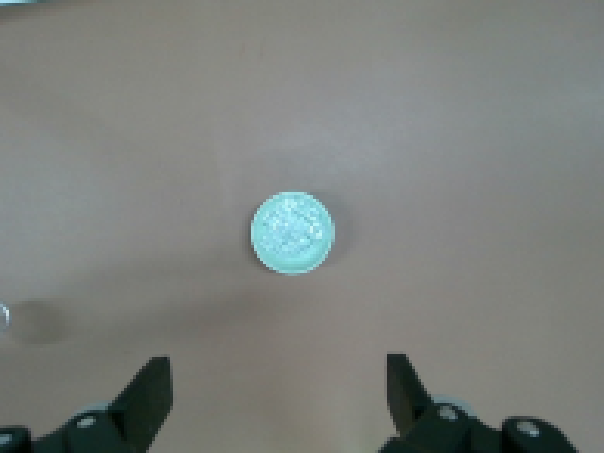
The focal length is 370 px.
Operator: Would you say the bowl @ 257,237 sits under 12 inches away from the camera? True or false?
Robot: False
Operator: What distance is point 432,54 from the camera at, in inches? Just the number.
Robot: 24.7
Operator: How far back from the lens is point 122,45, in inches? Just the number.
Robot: 23.9
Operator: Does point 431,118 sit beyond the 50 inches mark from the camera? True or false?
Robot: False
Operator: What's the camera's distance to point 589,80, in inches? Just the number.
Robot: 25.3
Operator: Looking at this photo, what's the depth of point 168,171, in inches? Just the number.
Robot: 24.9
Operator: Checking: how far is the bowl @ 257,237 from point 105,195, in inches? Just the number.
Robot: 11.0
